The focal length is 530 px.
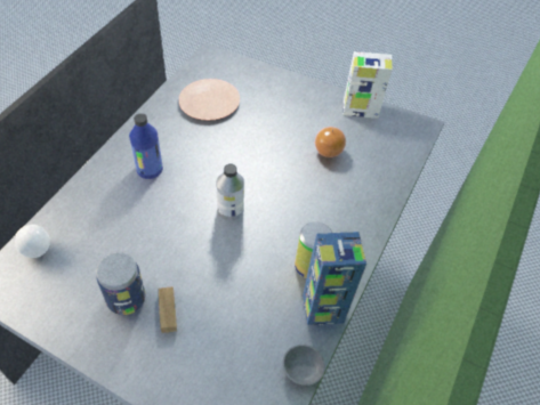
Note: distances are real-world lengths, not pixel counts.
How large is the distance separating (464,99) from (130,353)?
88.19 inches

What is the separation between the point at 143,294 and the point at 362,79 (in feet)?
2.479

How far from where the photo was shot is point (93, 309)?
105.5cm

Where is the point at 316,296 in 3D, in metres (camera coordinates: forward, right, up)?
(0.975, 0.083, -0.170)

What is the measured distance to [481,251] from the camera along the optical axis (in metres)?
0.631

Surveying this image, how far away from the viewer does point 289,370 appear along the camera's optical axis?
1000mm

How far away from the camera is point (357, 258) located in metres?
0.907

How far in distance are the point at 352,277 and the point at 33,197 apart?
0.953 meters

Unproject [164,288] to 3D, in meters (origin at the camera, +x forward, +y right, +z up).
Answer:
(1.073, -0.217, -0.177)

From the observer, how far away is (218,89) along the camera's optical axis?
4.889 ft

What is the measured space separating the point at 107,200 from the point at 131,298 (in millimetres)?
318

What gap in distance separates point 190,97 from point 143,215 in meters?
0.413

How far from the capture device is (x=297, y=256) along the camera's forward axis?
1.105m

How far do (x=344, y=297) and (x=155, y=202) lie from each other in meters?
0.507

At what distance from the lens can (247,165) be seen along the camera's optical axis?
4.350 feet

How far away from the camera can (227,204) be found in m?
1.173

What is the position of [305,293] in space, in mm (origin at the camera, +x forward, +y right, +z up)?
(1077, 69, -184)

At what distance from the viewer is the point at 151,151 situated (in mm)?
1213
